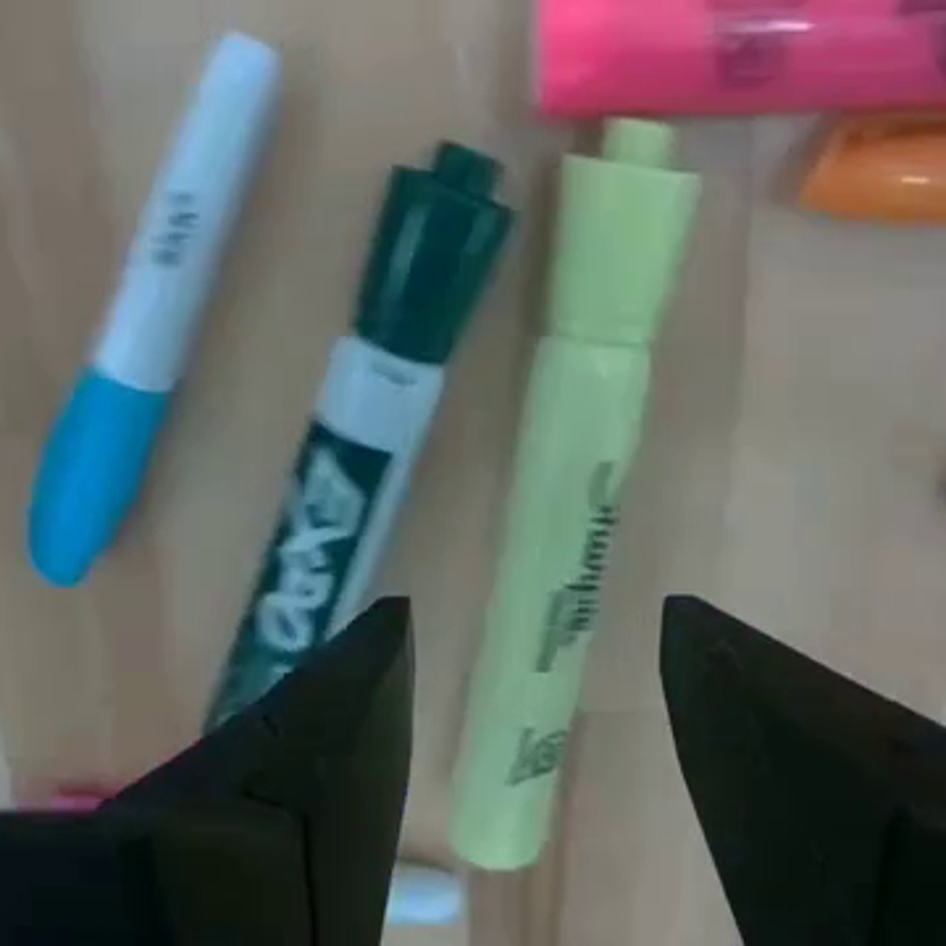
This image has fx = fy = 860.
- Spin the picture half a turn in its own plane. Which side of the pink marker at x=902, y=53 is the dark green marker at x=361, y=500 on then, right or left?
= right
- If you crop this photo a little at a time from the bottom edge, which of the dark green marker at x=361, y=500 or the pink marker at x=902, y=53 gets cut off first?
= the dark green marker
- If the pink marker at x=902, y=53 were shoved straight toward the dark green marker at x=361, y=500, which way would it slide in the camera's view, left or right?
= left
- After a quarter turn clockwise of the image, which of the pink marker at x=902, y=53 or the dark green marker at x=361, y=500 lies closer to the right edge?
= the pink marker
